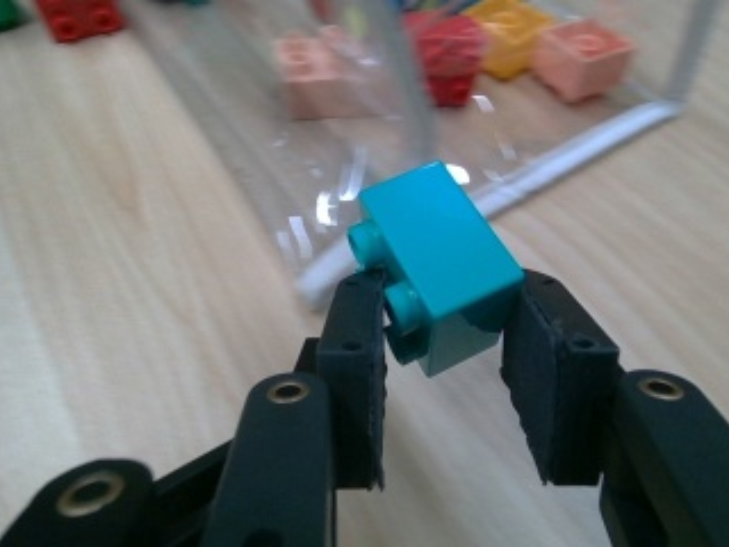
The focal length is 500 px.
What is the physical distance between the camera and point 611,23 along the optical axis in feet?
0.889

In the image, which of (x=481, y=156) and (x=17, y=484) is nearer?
(x=17, y=484)

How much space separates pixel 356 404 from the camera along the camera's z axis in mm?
73

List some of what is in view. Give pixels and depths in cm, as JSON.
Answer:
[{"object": "teal brick", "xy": [443, 258], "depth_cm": 8.8}]

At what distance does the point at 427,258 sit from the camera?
0.089 m

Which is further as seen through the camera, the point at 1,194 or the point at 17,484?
the point at 1,194

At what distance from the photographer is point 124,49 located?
24.0 centimetres

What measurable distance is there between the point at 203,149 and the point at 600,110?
0.586 ft

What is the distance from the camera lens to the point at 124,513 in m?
0.053

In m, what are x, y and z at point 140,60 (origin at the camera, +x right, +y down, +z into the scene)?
(-0.102, -0.098, 0.236)

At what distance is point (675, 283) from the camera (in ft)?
0.561

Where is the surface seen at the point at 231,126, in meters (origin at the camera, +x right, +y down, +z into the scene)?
(-0.055, -0.061, 0.212)

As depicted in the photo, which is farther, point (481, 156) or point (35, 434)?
point (481, 156)

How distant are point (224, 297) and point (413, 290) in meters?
0.095

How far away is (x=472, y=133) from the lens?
21.3cm

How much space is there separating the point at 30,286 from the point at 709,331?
22.5 centimetres

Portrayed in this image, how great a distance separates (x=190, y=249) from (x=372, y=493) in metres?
0.101

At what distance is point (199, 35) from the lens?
24.9cm
